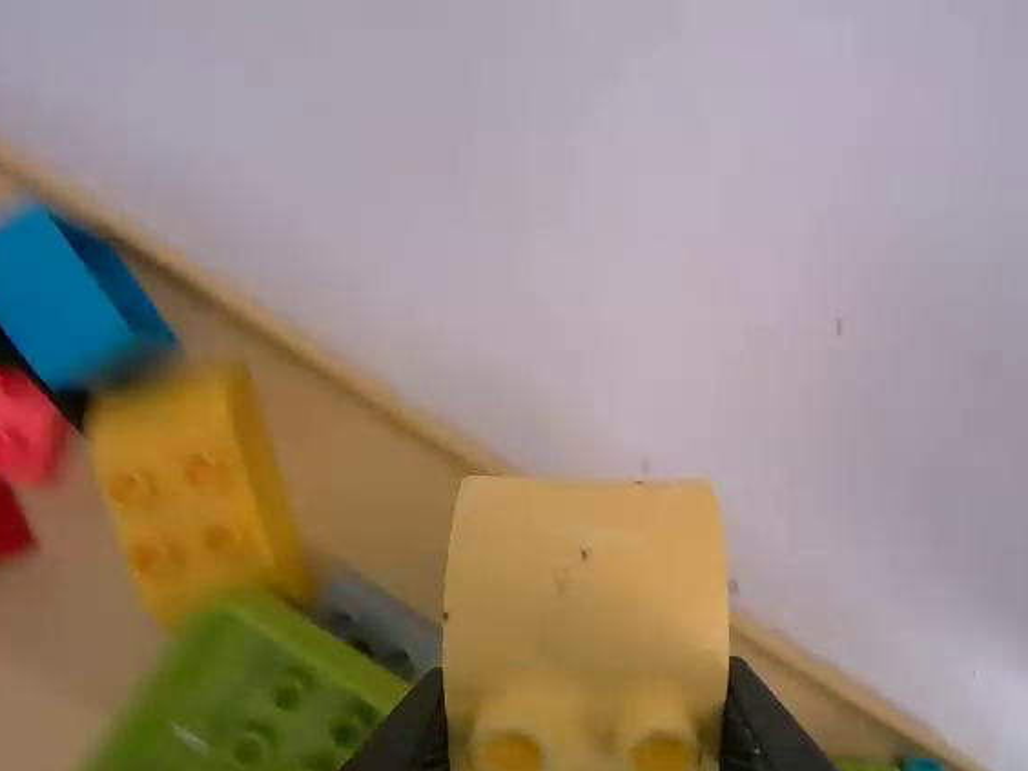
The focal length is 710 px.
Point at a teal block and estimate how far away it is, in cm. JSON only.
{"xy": [61, 290], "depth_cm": 14.1}
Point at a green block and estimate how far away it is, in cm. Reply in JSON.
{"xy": [259, 702], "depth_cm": 14.7}
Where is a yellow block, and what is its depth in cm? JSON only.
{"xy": [183, 454], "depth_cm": 15.8}
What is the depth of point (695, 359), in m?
0.186
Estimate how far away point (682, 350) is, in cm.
18.5
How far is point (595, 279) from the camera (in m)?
0.182
